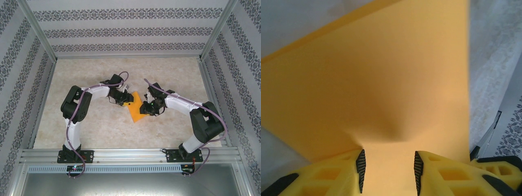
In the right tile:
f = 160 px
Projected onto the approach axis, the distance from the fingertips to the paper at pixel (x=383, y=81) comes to 20 mm.
